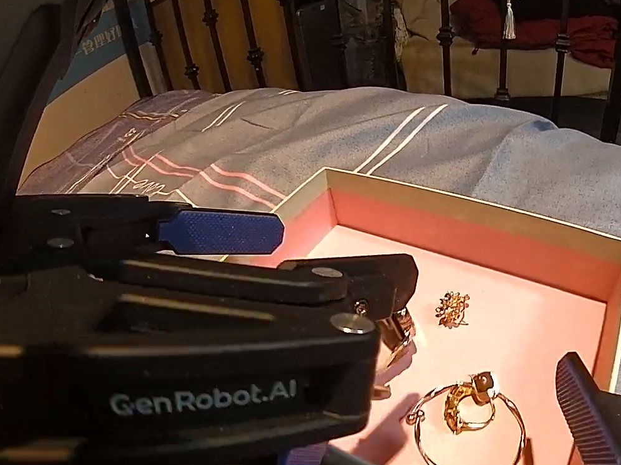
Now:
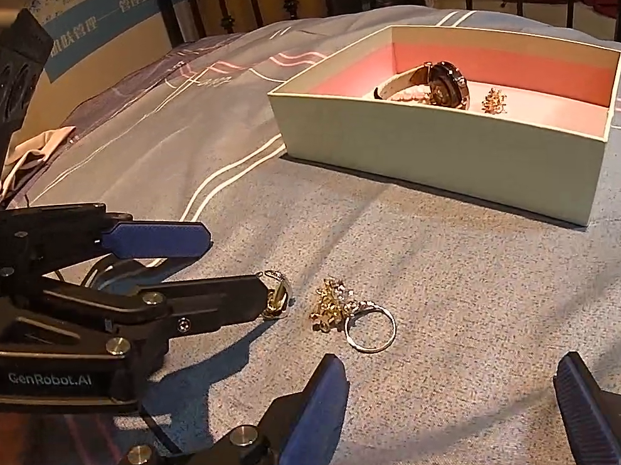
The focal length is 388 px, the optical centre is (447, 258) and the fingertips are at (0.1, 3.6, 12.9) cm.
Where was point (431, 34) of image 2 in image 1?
[376, 188]
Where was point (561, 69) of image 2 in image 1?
[553, 255]
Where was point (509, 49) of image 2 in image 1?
[480, 222]
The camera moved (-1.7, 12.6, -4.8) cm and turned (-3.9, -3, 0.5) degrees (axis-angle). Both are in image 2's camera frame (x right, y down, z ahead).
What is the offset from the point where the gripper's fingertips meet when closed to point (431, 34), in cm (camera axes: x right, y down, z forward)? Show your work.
In image 1: (376, 188)
Lens distortion: too large to triangulate
Depth by eye ≈ 28.2 cm
Right of the camera ≈ -1.4 cm
Down from the camera ≈ -18.5 cm
Offset = (right, down, depth) − fingertips = (-1.4, -18.5, 28.2) − (0.1, 3.6, 12.9) = (-1.5, -22.1, 15.3) cm
Would the fingertips close on that exact spot? no
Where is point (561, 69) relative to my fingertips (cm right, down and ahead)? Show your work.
In image 1: (553, 255)
Lens distortion: too large to triangulate
Depth by eye ≈ 25.9 cm
Right of the camera ≈ 8.6 cm
Down from the camera ≈ -14.3 cm
Offset = (right, down, depth) − fingertips = (8.6, -14.3, 25.9) − (0.1, 3.6, 12.9) = (8.5, -17.9, 13.0) cm
Would the fingertips close on that exact spot? no
